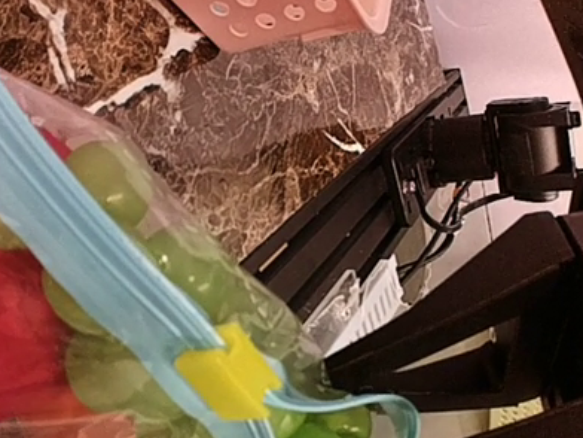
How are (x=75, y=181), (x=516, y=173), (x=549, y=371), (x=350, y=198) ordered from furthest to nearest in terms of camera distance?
(x=516, y=173) → (x=350, y=198) → (x=549, y=371) → (x=75, y=181)

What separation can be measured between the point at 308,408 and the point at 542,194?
368 mm

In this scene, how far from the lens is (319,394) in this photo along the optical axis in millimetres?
108

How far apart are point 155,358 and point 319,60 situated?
0.955ft

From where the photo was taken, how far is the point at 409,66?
0.476m

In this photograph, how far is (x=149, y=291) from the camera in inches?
2.66

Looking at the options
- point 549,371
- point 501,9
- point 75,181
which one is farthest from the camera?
point 501,9

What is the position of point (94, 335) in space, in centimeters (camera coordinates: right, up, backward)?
(-3.3, -1.9, -8.0)

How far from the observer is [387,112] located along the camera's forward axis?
421 millimetres

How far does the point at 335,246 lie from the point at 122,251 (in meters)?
0.275

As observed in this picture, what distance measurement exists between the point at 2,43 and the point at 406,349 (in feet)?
0.537

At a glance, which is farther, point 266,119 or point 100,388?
point 266,119

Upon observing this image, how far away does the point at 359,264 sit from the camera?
35.7cm

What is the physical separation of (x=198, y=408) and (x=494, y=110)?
406mm

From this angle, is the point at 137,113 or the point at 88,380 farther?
the point at 137,113

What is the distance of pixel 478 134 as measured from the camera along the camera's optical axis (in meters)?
0.426

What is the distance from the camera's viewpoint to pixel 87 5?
18.4 cm

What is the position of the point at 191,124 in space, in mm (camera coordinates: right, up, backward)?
(-46, 44, -231)

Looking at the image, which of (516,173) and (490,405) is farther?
(516,173)

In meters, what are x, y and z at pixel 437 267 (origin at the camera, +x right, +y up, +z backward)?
(0.147, -0.047, -0.495)

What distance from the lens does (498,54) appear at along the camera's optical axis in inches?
23.74

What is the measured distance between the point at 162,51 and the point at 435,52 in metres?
0.418

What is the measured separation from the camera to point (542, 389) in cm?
13.8
